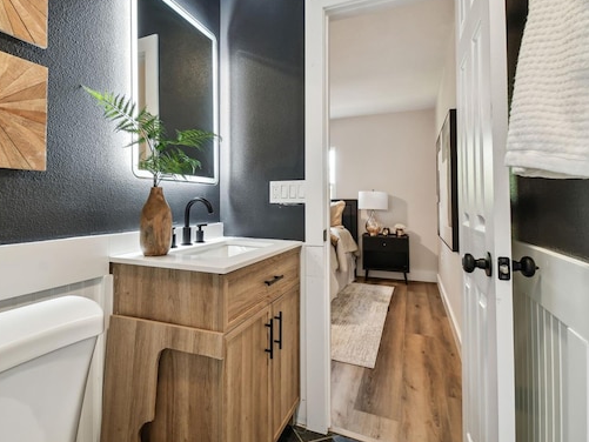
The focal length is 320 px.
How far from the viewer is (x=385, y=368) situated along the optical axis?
2240 millimetres

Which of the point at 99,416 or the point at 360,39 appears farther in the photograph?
the point at 360,39

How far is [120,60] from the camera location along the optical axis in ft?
3.94

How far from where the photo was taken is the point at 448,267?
3.38m

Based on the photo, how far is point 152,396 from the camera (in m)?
1.01

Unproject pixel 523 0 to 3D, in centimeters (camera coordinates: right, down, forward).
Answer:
(72, -71, 107)

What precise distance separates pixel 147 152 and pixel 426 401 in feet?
6.57

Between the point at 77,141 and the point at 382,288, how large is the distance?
13.0 feet

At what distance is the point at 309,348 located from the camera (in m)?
1.65

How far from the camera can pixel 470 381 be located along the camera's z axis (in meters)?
1.20

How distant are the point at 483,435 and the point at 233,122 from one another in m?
1.72

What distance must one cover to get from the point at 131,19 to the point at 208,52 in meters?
0.54

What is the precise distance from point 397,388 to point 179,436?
144 centimetres

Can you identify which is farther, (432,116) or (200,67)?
(432,116)

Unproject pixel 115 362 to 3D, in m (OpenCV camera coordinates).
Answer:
(-0.63, 0.49, 1.06)

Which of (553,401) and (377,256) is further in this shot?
(377,256)

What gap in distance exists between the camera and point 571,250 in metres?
0.81

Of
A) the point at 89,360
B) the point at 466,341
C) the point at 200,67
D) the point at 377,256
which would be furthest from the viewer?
the point at 377,256

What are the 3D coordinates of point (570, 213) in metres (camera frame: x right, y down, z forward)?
(0.65, -0.02, 0.81)

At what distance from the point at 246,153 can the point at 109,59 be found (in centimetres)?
81

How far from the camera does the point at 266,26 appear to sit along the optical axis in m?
1.73

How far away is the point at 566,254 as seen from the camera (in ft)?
2.71

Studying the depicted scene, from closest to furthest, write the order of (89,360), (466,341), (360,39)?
1. (89,360)
2. (466,341)
3. (360,39)
